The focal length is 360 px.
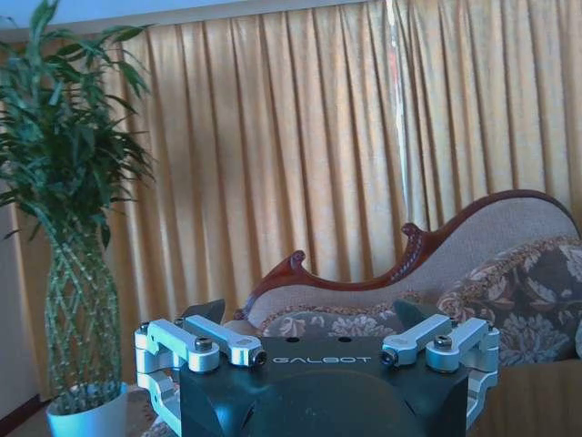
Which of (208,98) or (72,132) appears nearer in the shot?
(72,132)

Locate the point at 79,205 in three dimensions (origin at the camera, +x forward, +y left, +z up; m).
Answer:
(1.589, 0.948, 0.080)

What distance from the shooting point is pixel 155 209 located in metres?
2.299

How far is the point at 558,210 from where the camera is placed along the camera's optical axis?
169.5 cm

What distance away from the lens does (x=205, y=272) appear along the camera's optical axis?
2.330 meters

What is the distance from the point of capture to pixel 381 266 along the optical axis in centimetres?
227.5

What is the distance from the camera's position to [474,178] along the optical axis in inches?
89.71

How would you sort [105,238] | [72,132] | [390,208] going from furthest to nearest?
[390,208], [105,238], [72,132]

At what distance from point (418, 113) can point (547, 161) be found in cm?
87.5

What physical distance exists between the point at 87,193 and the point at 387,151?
167.5cm

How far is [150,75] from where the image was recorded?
2265 mm

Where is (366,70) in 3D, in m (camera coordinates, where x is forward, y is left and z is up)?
(2.239, -0.463, 0.958)

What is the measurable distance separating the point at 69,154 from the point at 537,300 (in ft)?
6.696

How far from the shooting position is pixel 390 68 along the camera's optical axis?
2.236m

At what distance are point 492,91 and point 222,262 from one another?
2.044 m

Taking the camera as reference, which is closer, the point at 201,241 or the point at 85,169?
the point at 85,169

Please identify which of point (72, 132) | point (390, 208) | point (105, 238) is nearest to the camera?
point (72, 132)

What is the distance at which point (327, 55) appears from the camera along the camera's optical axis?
2253 millimetres

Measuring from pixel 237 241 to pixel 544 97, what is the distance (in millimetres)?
2146

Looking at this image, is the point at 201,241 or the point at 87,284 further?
the point at 201,241

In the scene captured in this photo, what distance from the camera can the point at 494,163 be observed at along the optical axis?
2.272 metres

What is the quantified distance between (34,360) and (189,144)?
173.1cm

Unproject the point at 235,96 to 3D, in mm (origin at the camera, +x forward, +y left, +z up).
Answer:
(2272, 362, 808)
